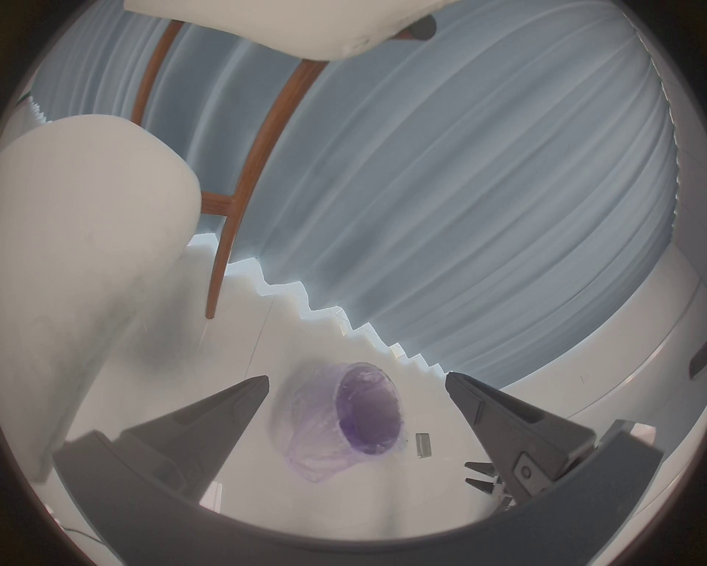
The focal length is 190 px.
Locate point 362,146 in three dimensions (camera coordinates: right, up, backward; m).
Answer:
(0.019, 0.314, -0.383)

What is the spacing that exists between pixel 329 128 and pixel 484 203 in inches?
20.12

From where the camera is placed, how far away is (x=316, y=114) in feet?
1.110

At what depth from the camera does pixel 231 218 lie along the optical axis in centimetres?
26.5

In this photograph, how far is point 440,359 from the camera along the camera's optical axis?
1.062 m

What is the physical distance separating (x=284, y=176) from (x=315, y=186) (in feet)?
0.286

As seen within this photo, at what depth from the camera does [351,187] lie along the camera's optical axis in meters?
0.451

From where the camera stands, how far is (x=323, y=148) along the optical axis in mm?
446

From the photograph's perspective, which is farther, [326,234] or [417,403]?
[417,403]

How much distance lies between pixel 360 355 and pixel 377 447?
0.489 m

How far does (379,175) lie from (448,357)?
1.101 meters

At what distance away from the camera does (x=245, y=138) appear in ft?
1.302

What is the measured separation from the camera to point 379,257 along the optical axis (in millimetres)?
559

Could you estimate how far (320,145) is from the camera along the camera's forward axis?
1.411 ft

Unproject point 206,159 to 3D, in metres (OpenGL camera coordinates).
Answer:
(-0.396, 0.333, -0.376)

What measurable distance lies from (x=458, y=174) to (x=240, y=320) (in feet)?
2.432

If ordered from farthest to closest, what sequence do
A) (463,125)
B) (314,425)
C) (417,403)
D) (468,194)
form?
(417,403), (468,194), (463,125), (314,425)

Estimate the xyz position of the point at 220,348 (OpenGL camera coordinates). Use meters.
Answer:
(-0.373, -0.181, -0.451)

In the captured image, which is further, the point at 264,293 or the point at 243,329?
the point at 264,293

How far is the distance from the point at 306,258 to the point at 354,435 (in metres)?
0.559

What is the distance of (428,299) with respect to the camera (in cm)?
77.8

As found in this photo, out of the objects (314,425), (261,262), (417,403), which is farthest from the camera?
(417,403)
